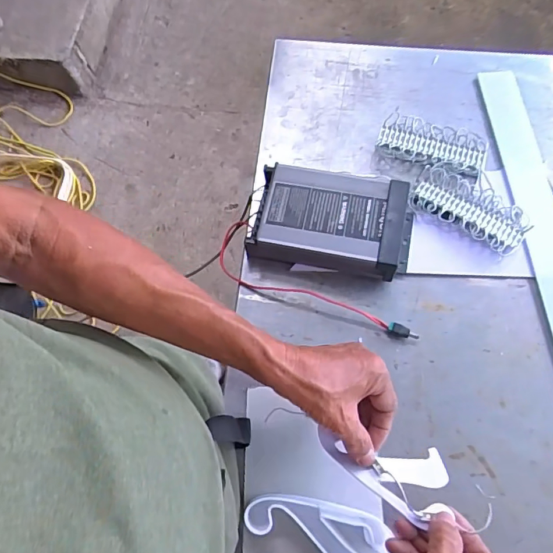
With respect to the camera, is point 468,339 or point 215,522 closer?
point 215,522

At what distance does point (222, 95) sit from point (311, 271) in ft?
4.144

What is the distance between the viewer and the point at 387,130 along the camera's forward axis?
0.597 metres

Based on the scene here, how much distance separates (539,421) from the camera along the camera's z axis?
1.561 ft

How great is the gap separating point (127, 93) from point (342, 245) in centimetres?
140.8

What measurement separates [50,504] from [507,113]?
684 mm

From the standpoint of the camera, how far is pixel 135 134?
1539 mm

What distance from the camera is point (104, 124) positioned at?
5.064 feet

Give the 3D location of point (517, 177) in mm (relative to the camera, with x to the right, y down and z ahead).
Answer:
(317, -130, 588)

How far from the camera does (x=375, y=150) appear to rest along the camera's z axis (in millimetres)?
599

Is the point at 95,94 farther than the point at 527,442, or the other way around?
the point at 95,94

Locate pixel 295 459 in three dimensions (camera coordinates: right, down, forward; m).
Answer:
(0.020, 0.190, 0.463)

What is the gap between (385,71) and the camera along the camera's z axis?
0.648m

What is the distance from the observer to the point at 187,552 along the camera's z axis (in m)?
0.279

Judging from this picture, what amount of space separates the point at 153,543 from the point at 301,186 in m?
0.393

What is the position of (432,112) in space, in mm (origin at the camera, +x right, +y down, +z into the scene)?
(212, -224, 609)

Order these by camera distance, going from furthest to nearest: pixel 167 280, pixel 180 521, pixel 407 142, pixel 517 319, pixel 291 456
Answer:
pixel 407 142 > pixel 517 319 > pixel 291 456 > pixel 167 280 > pixel 180 521

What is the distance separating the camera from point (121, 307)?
35.7cm

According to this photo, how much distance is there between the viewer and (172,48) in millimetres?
1674

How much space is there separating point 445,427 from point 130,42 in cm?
172.0

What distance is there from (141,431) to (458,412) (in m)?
0.348

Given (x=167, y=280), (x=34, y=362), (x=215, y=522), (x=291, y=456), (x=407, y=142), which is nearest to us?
(x=34, y=362)

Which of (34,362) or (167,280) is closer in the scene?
(34,362)
